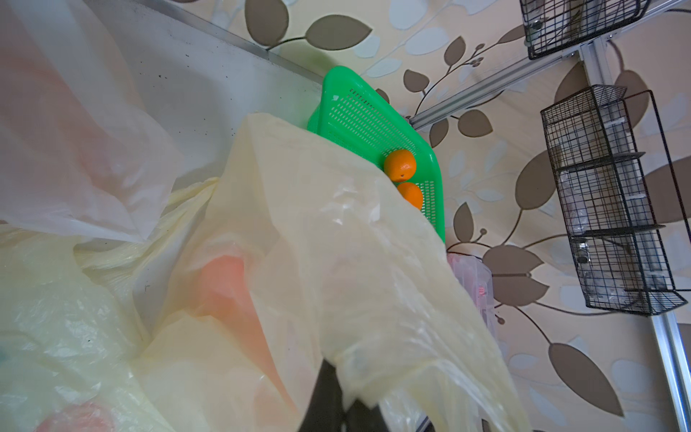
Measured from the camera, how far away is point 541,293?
1.963 feet

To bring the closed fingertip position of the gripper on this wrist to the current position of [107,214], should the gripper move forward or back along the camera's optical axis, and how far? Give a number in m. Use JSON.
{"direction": "forward", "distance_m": 0.093}

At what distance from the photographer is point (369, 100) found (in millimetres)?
444

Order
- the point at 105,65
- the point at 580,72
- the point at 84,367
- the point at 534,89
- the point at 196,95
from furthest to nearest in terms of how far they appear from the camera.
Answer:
the point at 534,89, the point at 580,72, the point at 196,95, the point at 84,367, the point at 105,65

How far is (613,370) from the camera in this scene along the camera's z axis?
0.516 m

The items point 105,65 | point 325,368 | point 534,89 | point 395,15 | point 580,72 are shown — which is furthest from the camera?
point 534,89

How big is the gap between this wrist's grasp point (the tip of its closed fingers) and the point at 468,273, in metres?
0.588

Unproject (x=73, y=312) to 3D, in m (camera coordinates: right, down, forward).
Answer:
(-0.234, 0.079, 0.207)

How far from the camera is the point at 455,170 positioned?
734 millimetres

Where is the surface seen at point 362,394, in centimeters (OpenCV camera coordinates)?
(0.5, 4.6, 6.6)

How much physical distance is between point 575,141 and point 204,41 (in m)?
0.721

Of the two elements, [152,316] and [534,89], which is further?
[534,89]

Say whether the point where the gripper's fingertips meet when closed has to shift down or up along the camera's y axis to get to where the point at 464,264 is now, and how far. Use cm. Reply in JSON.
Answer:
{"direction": "down", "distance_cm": 6.7}

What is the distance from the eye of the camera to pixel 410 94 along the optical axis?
650 mm

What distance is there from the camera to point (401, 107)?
70.9 cm

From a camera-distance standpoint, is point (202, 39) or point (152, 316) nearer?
point (152, 316)

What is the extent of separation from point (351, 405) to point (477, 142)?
30.43 inches

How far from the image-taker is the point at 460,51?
52.2 cm

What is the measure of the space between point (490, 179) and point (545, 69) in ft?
0.871

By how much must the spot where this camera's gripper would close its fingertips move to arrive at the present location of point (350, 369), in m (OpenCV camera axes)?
(0.002, -0.005, -0.020)

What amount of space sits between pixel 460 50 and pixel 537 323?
0.639 meters

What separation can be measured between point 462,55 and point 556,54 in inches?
8.62

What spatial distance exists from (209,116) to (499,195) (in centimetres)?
69.4

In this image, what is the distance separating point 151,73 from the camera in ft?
0.928

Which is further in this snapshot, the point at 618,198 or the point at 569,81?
the point at 569,81

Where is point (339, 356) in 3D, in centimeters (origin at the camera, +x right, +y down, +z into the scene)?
(-0.2, 4.5, 8.1)

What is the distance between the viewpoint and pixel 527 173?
24.12 inches
